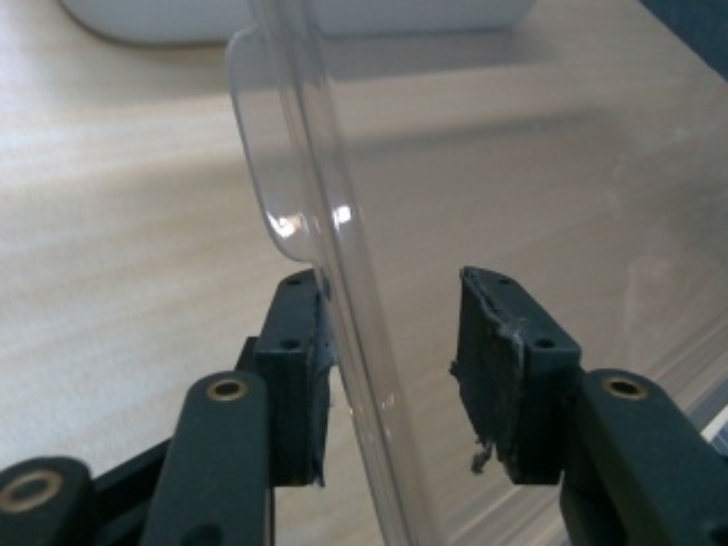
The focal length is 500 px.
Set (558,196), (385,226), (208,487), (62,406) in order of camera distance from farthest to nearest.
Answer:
1. (558,196)
2. (385,226)
3. (62,406)
4. (208,487)

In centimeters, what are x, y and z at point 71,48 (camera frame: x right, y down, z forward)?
(-11.4, -8.7, 18.9)

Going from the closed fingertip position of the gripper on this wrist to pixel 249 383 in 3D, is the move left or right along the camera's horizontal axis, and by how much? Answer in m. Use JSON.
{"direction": "left", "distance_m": 0.024}

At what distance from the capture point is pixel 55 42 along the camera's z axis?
0.188 metres

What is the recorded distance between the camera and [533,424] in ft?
0.252

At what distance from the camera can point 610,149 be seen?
0.301m

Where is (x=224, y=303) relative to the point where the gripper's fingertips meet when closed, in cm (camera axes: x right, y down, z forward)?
(-5.2, 0.2, 4.3)

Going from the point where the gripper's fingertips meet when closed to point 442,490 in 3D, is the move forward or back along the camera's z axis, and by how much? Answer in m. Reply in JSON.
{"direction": "forward", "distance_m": 0.031}

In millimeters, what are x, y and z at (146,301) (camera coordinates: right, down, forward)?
(-66, 9, 147)

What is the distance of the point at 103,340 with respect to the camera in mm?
136

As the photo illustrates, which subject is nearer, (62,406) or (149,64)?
(62,406)

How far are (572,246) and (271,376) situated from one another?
205 mm

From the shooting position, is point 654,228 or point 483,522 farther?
point 654,228

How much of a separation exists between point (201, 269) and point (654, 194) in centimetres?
26.4

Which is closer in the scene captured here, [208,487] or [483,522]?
[208,487]

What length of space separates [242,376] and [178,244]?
0.338ft

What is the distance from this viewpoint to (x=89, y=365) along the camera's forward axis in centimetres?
13.2

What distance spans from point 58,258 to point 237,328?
5.6cm

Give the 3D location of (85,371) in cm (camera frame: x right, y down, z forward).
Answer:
(-7.5, 2.7, 13.0)

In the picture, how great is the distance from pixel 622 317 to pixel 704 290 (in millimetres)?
70

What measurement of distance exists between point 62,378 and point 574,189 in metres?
0.248

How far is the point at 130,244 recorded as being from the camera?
0.155 m

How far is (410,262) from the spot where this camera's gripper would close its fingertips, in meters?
0.081

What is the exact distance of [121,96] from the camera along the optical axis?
186 millimetres

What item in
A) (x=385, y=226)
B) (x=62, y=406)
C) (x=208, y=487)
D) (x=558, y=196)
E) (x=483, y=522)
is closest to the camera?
(x=208, y=487)

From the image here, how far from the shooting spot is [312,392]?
7.7 cm

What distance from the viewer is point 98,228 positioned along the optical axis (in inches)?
6.06
